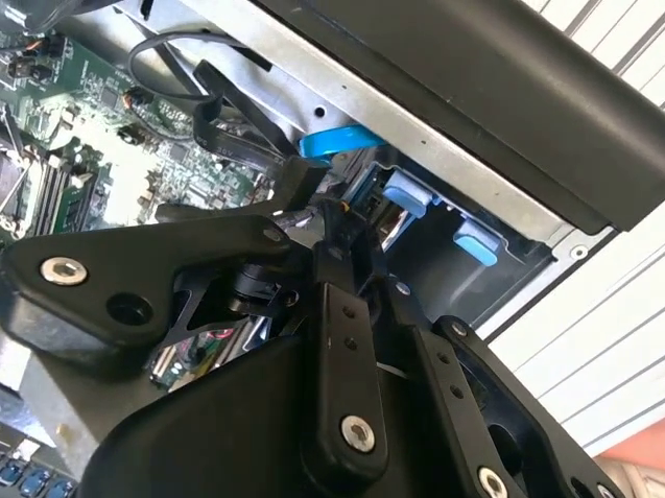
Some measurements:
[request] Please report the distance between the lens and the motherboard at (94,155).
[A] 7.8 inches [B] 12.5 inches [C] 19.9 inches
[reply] B
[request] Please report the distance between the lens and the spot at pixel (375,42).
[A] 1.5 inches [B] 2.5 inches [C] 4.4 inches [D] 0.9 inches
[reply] C
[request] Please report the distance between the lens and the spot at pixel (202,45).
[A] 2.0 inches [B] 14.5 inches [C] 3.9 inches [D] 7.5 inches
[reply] D
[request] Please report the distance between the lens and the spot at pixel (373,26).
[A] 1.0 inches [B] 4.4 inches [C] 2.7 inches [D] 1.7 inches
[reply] B
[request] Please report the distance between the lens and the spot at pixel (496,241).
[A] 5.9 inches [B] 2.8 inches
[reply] A
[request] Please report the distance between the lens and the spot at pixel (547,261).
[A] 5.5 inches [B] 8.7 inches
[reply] A
